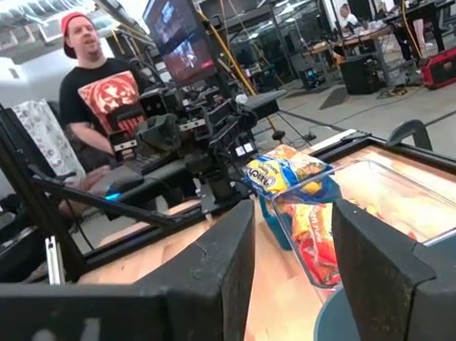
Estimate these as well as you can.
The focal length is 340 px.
Prompt: The blue-and-yellow noodle packet at (284,166): still ahead of the fingertips after they advance 30cm in the direction they face? Reply YES or NO.
Response: YES

